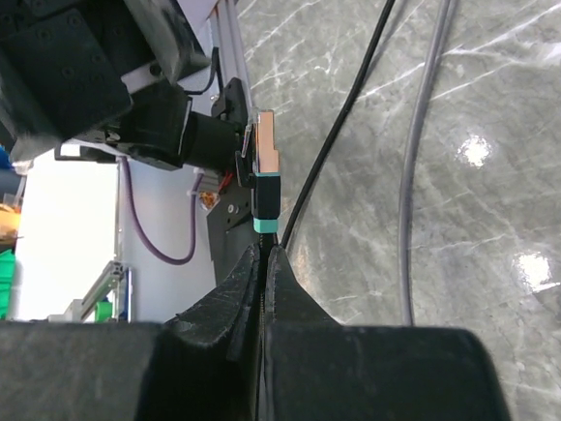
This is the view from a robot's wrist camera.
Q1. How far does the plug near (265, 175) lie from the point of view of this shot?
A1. Somewhere near 5.1 inches.

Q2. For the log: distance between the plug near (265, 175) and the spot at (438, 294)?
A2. My estimate is 6.4 inches.

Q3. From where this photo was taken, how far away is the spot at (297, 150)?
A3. It's roughly 15.0 inches from the lens.

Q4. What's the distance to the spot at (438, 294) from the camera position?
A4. It's about 9.4 inches away.

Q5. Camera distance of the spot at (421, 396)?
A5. Somewhere near 1.2 inches.

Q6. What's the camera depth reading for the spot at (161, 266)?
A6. I'd say 24.8 inches.

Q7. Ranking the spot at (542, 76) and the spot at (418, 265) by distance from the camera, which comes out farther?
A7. Probably the spot at (418, 265).

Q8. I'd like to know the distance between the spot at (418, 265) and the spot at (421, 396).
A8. My estimate is 9.4 inches.

